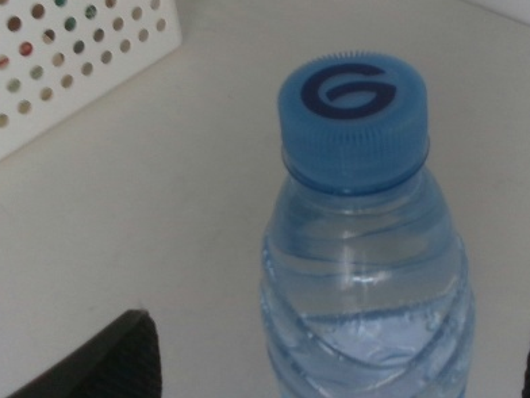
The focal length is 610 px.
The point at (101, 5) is 6cm above the table.
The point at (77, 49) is 5cm above the table.
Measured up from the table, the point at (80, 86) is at 2cm.
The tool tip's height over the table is 13cm.
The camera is 24cm above the table.
